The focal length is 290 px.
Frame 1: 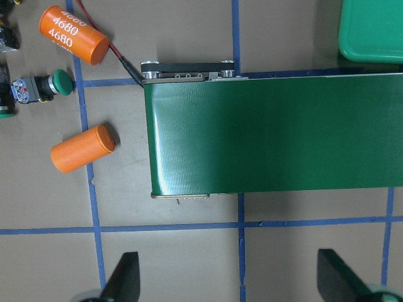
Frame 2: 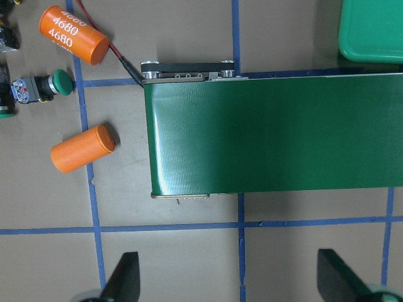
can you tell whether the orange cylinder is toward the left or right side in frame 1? Left
